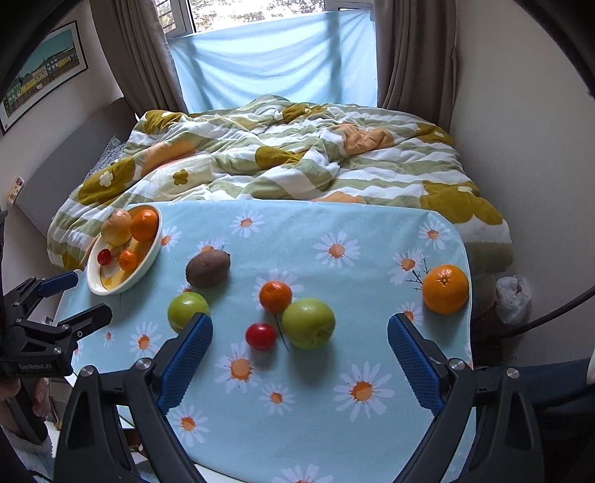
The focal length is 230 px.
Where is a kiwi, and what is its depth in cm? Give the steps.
Location: (207, 269)
Endpoints: (204, 252), (212, 286)
Size in the image = √((212 - 204)² + (286 - 252)²) = 35 px
Real size ≈ 4.5 cm
Distance = focal length × real size / size in the image = 230 × 4.5 / 35 = 29.6 cm
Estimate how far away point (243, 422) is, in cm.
19.1
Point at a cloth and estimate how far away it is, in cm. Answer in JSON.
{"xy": [418, 76], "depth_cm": 83.3}
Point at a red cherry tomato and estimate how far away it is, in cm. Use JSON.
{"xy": [261, 336], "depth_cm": 22.5}
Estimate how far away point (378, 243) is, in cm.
30.3
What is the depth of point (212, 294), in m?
0.287
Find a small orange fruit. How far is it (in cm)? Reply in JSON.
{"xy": [445, 287], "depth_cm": 20.7}
